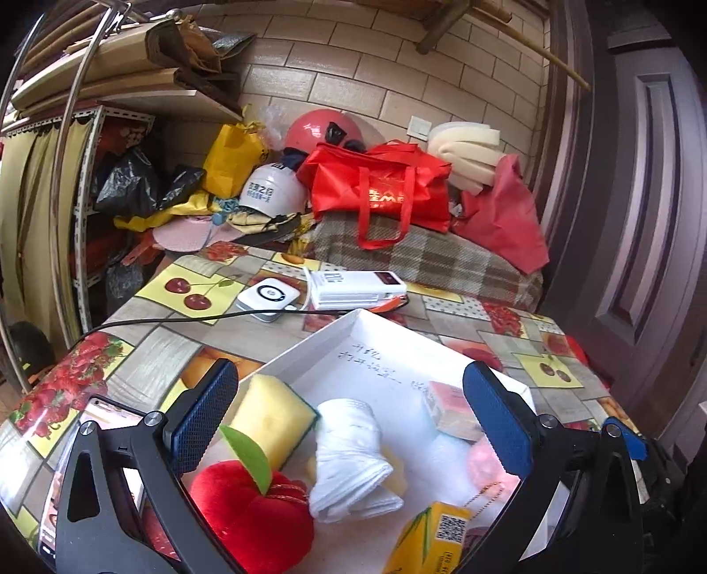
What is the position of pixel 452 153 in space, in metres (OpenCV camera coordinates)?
(0.303, -0.400, 0.691)

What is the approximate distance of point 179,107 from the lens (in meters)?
0.56

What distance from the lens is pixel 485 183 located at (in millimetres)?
731

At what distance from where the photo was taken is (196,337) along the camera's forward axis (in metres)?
0.26

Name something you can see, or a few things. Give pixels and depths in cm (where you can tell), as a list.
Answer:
- white charger (267, 298): 35.4 cm
- black cable (177, 320)
- pink fluffy ball (486, 462)
- yellow juice carton (431, 534)
- rolled white cloth (351, 451): 13.4 cm
- red plush apple (252, 512): 8.1 cm

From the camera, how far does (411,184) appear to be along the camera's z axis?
0.62m

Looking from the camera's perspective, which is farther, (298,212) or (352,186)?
(298,212)

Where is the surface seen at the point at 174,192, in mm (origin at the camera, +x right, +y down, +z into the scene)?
(-511, -282, 641)

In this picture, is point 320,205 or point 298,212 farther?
point 298,212

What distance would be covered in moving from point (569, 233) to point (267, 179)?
3.187 feet

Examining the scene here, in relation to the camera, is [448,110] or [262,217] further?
[448,110]

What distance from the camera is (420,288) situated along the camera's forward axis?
572 mm

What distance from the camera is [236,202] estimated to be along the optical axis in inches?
29.10

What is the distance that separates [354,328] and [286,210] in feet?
1.73

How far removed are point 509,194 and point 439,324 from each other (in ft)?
1.58

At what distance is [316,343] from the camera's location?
0.27 m

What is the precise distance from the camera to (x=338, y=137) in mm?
689

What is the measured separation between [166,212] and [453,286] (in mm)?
875
